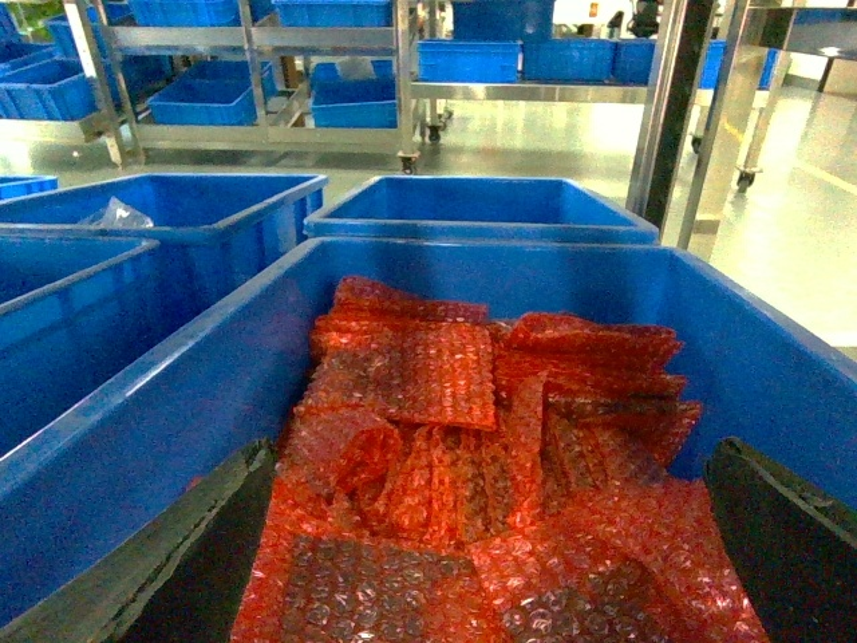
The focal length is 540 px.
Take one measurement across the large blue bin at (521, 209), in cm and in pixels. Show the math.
Real size ≈ 34.9 cm
Edges: (334, 205), (630, 212)
Apparent size = √((630 - 334)² + (212 - 205)²) = 296 px
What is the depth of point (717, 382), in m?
0.38
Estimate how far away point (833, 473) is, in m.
0.25
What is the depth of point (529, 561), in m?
0.24
